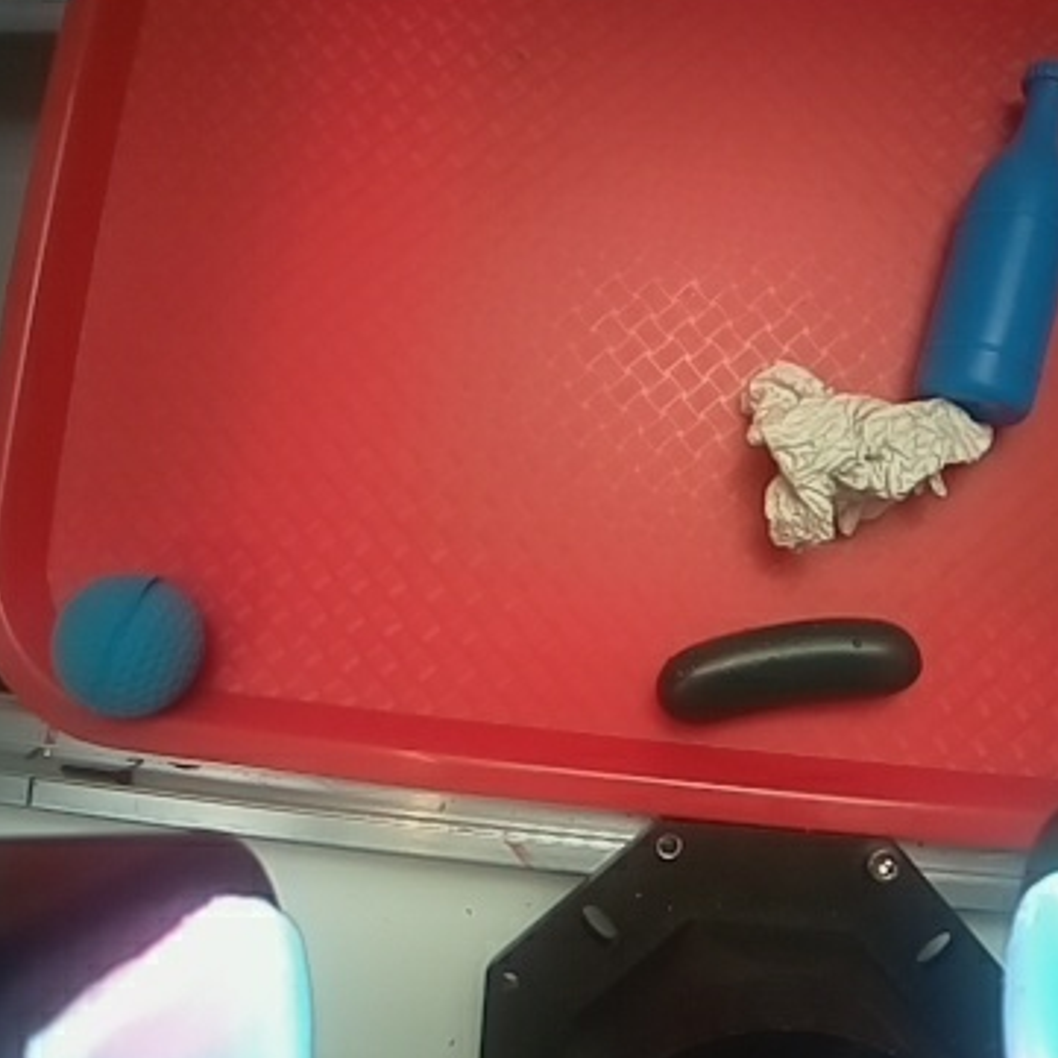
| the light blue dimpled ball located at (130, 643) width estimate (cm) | 4 |
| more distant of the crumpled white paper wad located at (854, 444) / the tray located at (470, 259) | tray |
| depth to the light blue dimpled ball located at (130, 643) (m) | 0.26 |
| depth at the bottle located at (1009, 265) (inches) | 10 |
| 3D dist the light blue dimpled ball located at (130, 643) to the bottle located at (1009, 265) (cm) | 26 |
